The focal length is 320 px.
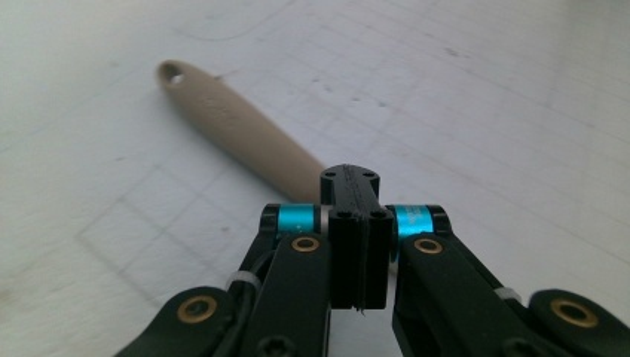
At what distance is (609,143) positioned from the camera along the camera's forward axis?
176 mm

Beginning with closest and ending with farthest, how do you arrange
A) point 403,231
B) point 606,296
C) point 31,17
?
point 403,231 < point 606,296 < point 31,17

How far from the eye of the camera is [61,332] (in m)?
0.10

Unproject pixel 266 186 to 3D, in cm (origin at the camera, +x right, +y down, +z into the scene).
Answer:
(-2.1, 0.4, 14.1)

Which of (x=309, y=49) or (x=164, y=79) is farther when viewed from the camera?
(x=309, y=49)

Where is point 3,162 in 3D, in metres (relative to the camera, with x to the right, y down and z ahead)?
(-0.131, -0.007, 0.135)

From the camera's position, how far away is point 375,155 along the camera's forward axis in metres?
0.16

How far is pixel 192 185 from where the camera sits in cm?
13.8

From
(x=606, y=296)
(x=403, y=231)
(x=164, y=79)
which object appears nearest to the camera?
(x=403, y=231)

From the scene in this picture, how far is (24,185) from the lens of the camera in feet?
0.43

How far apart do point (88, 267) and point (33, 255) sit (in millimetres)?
21

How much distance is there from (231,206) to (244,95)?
0.07m

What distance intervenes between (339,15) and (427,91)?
0.277 feet

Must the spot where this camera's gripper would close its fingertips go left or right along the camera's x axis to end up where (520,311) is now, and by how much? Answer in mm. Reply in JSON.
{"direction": "right", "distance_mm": 23}

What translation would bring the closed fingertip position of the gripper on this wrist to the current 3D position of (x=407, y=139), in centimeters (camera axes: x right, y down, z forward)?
(3.7, -2.7, 5.0)

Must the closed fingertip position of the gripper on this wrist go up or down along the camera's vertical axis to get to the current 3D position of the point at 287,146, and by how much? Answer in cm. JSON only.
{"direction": "up", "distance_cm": 2.0}

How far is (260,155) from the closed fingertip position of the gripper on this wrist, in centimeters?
4.0

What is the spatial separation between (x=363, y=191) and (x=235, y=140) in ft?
0.25

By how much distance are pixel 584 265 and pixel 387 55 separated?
0.481 feet

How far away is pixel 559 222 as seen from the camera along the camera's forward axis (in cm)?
14.4

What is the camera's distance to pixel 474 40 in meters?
0.22

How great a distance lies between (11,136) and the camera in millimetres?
142

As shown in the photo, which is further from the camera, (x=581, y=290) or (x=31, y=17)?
(x=31, y=17)

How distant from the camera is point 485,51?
21.2 cm

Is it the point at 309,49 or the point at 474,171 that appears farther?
the point at 309,49

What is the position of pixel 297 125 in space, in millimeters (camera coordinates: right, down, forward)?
(-9, -26, 161)

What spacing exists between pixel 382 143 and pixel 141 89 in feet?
0.41
